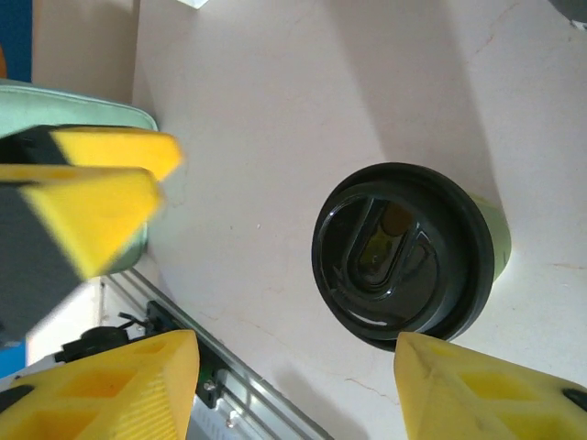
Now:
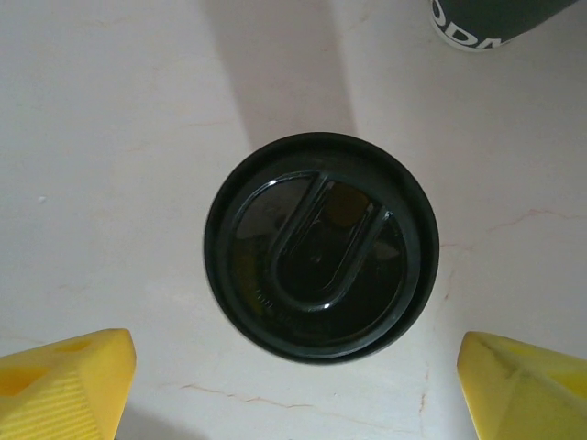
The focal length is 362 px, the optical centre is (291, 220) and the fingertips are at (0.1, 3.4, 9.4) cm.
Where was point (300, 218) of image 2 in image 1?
[362, 229]
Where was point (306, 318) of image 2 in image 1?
[367, 306]
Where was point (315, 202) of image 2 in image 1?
[373, 216]
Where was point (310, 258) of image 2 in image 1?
[371, 258]
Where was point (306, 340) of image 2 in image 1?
[368, 324]
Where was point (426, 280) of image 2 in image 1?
[473, 287]
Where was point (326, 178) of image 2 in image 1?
[378, 198]
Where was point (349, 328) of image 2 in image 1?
[397, 318]
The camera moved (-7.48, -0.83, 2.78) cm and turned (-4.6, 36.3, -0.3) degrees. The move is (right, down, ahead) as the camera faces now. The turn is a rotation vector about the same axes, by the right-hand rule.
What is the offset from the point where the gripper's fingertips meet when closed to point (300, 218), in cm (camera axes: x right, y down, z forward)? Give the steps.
In image 1: (362, 229)
Lens distortion: small
With the camera's turn undone = (362, 229) rotated by (4.6, -36.3, 0.3) degrees = (120, 198)
Disparity in x = 120 - 300 = -180 px
Pixels from centre = 120 - 291 = -171 px
Depth = (focal length × move right - pixels from centre × move ahead) / disparity = (362 × (-7.48) - (-171) × 2.78) / (-180) = (-2707.76 - (-475.38)) / (-180) = -2232.38 / (-180) = 12.4 cm
Right of the camera = (x - centre x) × depth / focal length = (300 - 291) × 12.4 / 362 = 0.3 cm
Down from the camera = (y - centre y) × depth / focal length = (218 - 220) × 12.4 / 362 = -0.1 cm
Offset = (right, down, depth) - fingertips = (0.3, -0.1, 12.4) - (0.1, 3.4, 9.4) = (0.2, -3.5, 3.0) cm
Would closing now pinch that exact spot? no
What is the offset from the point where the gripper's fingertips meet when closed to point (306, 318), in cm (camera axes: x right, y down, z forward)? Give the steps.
In image 1: (367, 306)
Lens distortion: small
With the camera's turn undone = (367, 306) rotated by (4.6, -36.3, 0.3) degrees = (127, 280)
Disparity in x = 127 - 306 = -179 px
Pixels from centre = 127 - 291 = -164 px
Depth = (focal length × move right - pixels from centre × move ahead) / disparity = (362 × (-7.48) - (-164) × 2.78) / (-179) = (-2707.76 - (-455.92)) / (-179) = -2251.84 / (-179) = 12.6 cm
Right of the camera = (x - centre x) × depth / focal length = (306 - 291) × 12.6 / 362 = 0.5 cm
Down from the camera = (y - centre y) × depth / focal length = (318 - 220) × 12.6 / 362 = 3.4 cm
Offset = (right, down, depth) - fingertips = (0.5, 3.4, 12.6) - (0.1, 3.4, 9.4) = (0.4, 0.0, 3.2) cm
Would closing now pinch that exact spot? no
